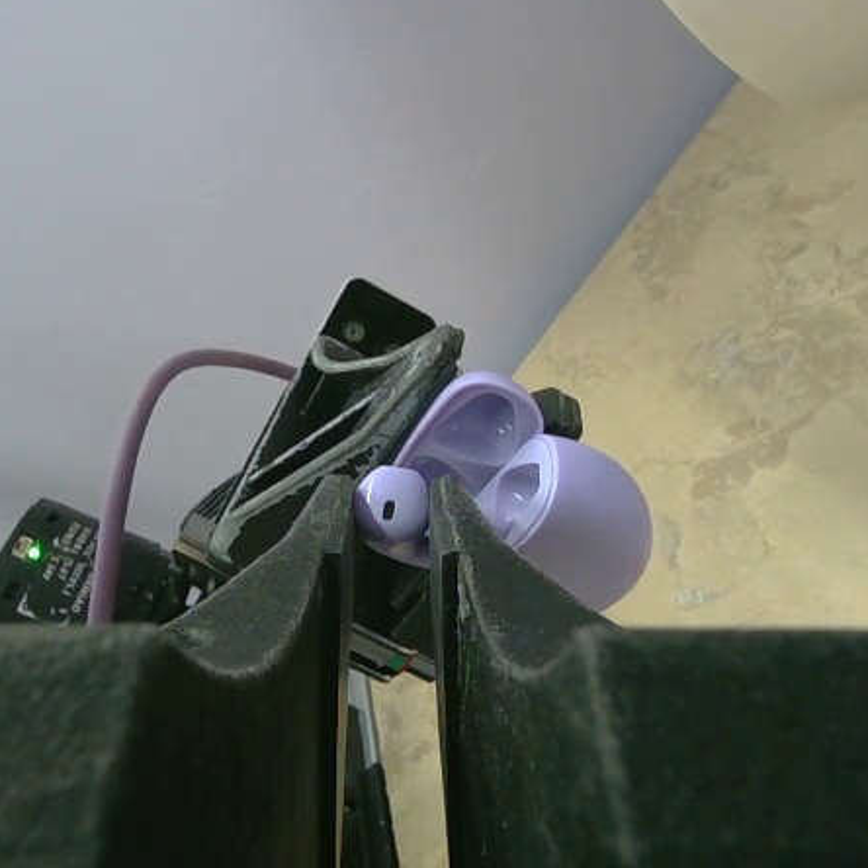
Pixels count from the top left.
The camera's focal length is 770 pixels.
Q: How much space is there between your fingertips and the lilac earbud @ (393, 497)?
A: 8 millimeters.
